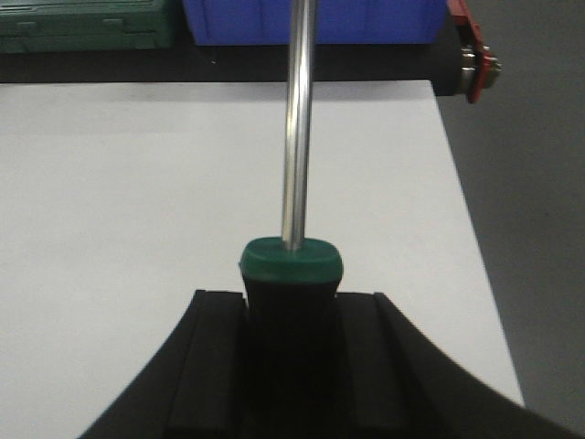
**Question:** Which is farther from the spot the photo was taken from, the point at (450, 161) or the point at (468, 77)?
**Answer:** The point at (468, 77)

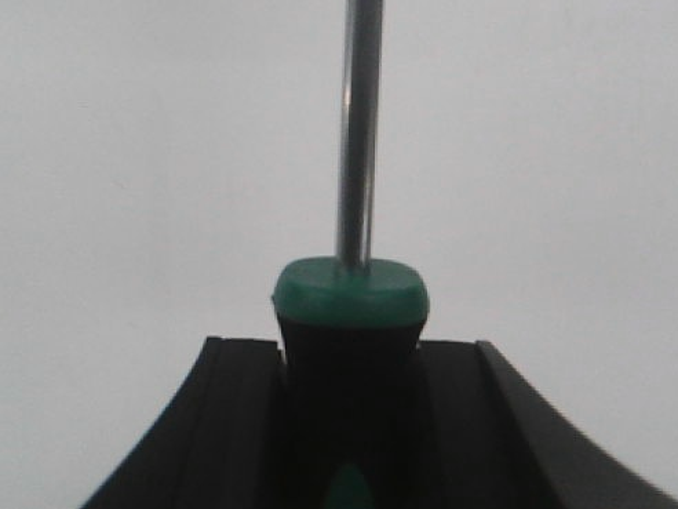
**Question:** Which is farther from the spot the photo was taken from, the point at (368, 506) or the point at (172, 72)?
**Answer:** The point at (172, 72)

